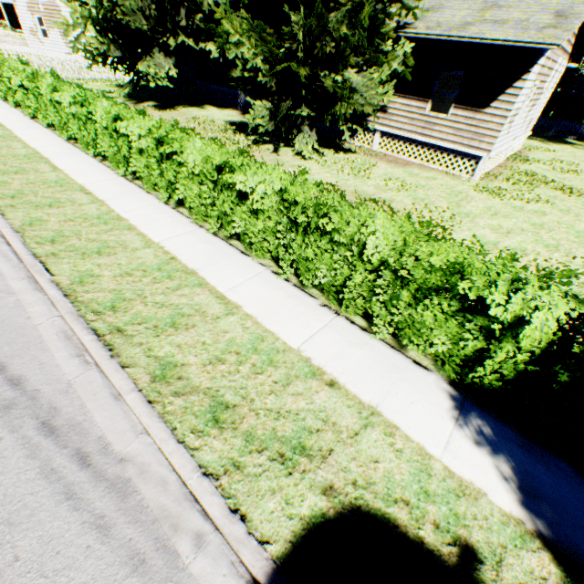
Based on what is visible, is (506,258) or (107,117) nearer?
(506,258)

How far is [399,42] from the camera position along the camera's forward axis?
12.3 metres

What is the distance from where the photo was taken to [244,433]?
3408 mm

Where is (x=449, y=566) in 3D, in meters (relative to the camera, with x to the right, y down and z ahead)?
(1.45, 2.52, 2.69)

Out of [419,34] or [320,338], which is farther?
[419,34]

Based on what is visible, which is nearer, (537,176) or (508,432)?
(508,432)

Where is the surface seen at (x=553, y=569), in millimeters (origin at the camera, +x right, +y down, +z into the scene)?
(2455, 2609, 2742)

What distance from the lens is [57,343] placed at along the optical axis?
4.23m

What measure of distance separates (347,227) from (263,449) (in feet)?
10.2

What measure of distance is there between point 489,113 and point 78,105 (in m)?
14.6

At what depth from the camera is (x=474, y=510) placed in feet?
10.0

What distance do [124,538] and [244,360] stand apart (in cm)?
215

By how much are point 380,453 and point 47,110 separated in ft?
52.4

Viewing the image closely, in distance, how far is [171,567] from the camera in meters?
2.58

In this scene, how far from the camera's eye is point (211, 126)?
15414 mm

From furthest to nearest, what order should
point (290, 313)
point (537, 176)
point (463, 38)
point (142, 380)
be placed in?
point (537, 176), point (463, 38), point (290, 313), point (142, 380)

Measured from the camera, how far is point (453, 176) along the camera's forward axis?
12.8 metres

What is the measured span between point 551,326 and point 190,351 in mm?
4425

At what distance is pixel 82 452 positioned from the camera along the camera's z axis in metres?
3.20

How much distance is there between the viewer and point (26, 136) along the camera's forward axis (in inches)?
427

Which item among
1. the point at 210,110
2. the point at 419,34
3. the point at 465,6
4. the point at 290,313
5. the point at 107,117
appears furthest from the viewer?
the point at 210,110

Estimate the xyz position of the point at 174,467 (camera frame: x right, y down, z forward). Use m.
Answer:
(-1.27, 1.90, 3.16)

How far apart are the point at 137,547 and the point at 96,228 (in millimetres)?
6092
